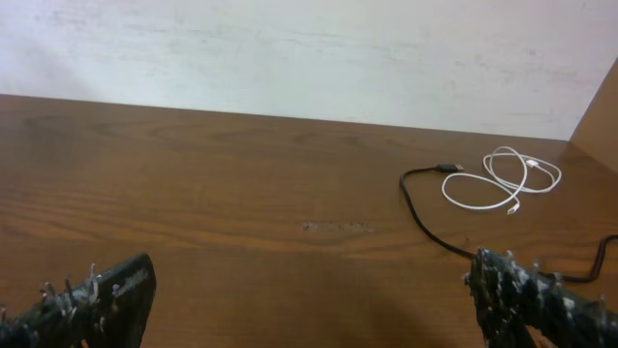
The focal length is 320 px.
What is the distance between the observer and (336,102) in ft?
1.987

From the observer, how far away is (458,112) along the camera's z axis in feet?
2.029

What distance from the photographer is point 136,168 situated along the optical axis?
0.427 m

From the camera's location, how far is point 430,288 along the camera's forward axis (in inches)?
11.96

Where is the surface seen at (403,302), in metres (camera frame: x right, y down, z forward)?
(0.086, 0.118, 0.288)

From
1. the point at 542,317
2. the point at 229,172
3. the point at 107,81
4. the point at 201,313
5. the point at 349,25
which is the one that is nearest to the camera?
the point at 542,317

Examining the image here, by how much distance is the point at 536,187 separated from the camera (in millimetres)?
480

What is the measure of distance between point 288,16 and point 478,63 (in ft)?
1.148

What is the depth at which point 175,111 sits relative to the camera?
59.3 centimetres

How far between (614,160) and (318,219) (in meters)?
0.565

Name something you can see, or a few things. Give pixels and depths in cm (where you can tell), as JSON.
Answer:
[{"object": "pale wall", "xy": [309, 47], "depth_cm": 55.2}, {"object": "black cable", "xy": [449, 169]}, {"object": "white cable", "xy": [506, 183]}]

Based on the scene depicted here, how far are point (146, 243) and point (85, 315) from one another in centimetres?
27.6

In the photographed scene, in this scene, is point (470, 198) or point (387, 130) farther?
point (387, 130)

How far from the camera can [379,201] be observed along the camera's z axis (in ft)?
1.366

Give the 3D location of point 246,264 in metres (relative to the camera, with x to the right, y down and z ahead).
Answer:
(-0.061, 0.088, 0.308)

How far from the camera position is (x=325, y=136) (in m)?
0.563

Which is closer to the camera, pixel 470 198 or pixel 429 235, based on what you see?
pixel 429 235

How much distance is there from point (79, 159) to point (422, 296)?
46.9 centimetres
